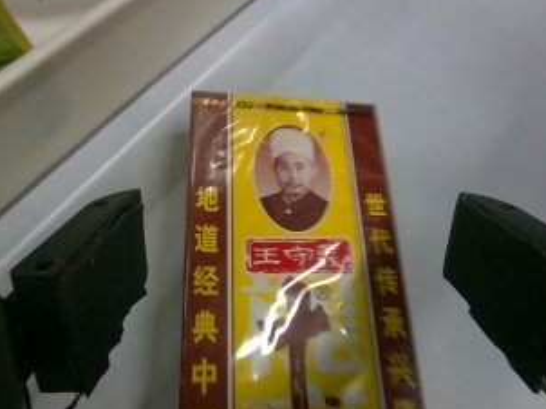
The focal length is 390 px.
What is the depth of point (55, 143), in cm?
11.1
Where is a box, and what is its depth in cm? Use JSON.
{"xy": [299, 348], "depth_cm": 9.4}
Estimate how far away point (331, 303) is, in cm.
9.9
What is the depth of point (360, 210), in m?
0.111
